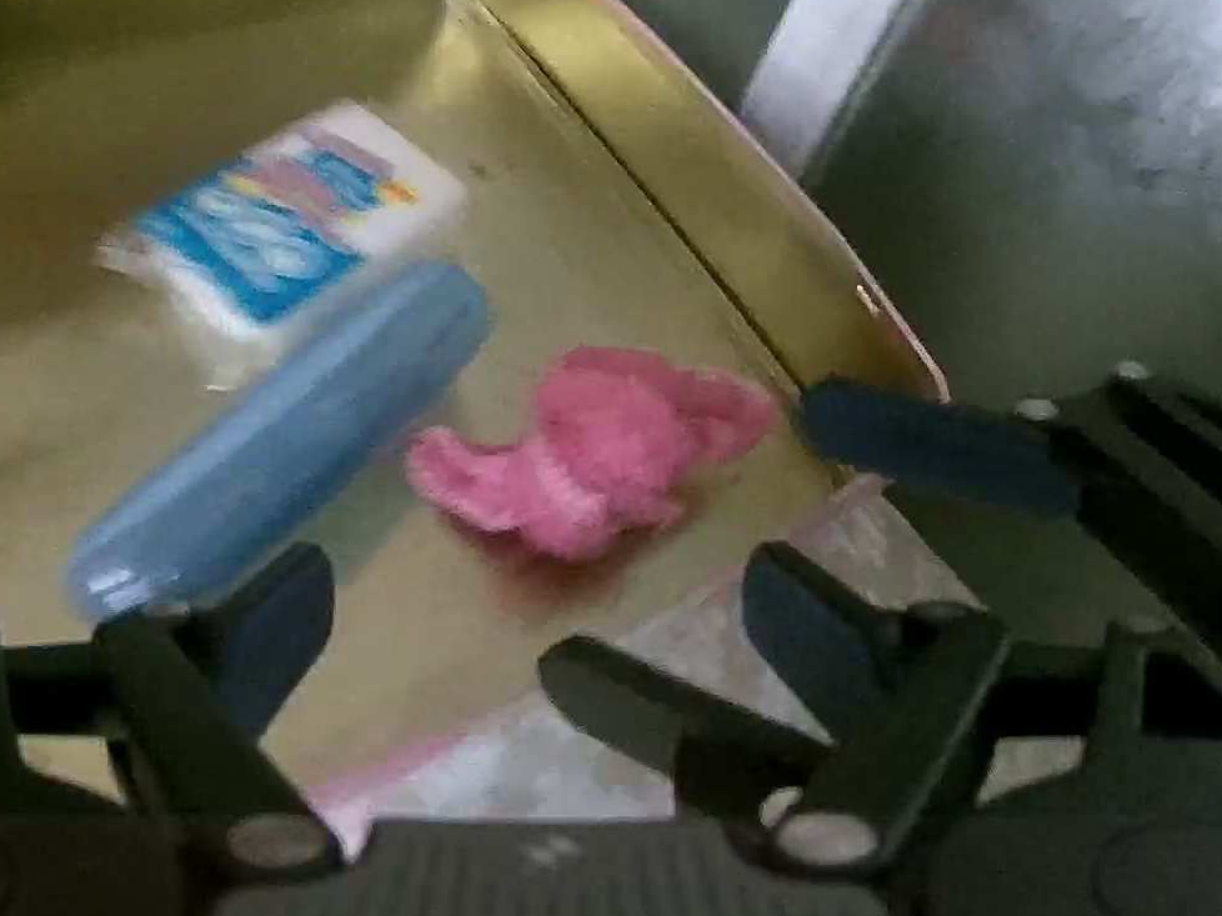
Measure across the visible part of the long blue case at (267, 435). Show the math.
Real size ≈ 3.7 cm
Endpoints: (234, 399), (328, 502)
Size in pixels = √((328 - 234)² + (502 - 399)²) = 139 px
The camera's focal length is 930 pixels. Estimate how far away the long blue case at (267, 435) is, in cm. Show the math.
Depth = focal length · real size / size in pixels = 930 · 3.7 / 139 = 24.8 cm
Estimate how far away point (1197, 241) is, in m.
0.27
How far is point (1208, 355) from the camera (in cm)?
27.8
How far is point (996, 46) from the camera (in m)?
0.31
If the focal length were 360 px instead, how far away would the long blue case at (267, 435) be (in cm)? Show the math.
Depth = focal length · real size / size in pixels = 360 · 3.7 / 139 = 9.6 cm
